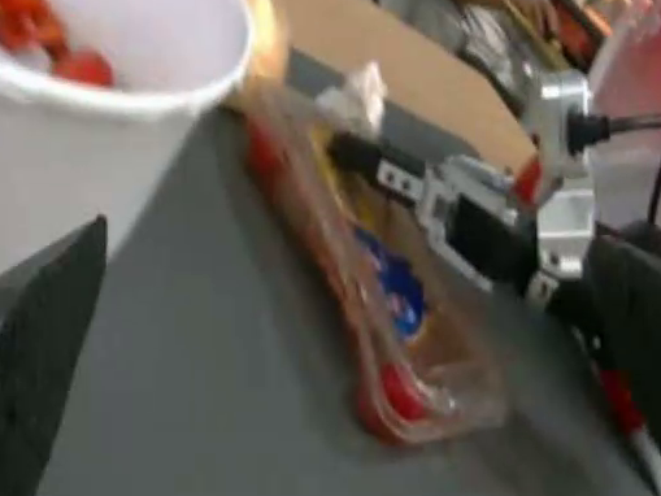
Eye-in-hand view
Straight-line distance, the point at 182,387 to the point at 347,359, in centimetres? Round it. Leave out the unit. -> 11
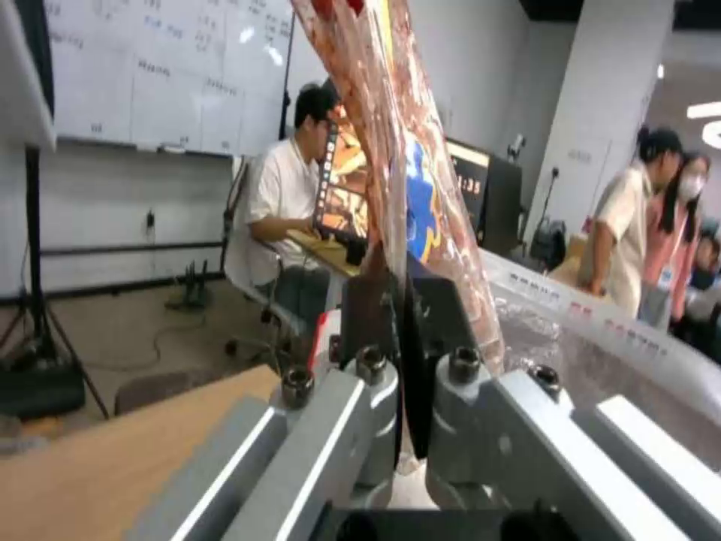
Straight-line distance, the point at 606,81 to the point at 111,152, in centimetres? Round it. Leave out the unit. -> 523
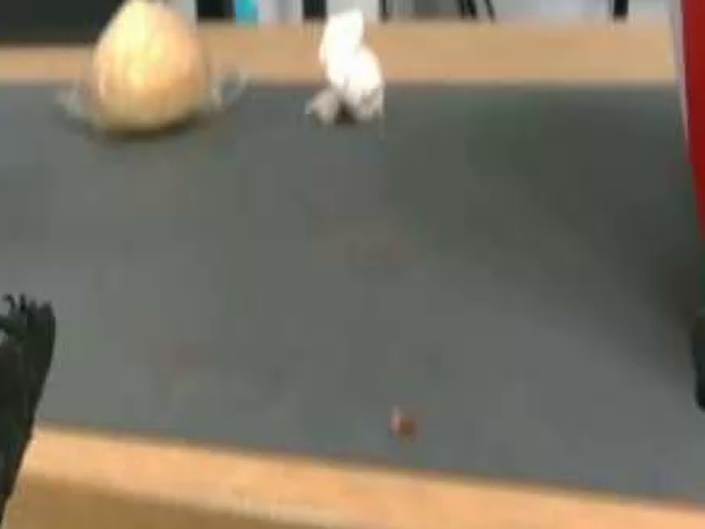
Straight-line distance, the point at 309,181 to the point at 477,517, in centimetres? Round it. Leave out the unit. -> 25
